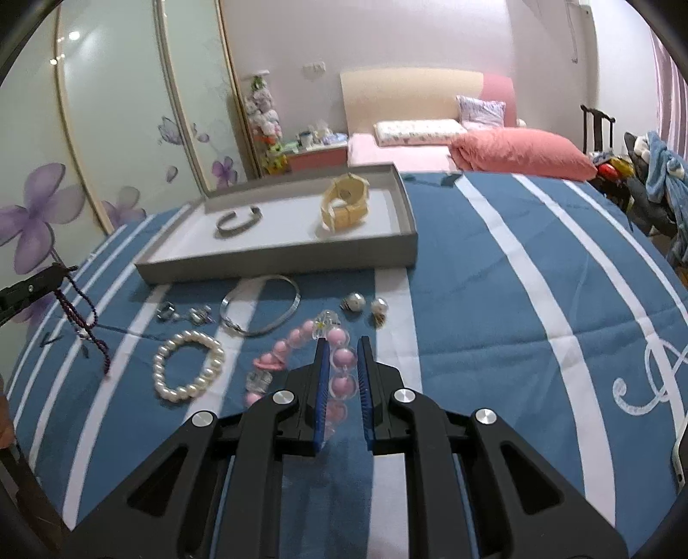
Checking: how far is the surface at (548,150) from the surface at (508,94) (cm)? 127.2 cm
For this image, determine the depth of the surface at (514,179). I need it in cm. 36.6 cm
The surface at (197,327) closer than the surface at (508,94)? yes
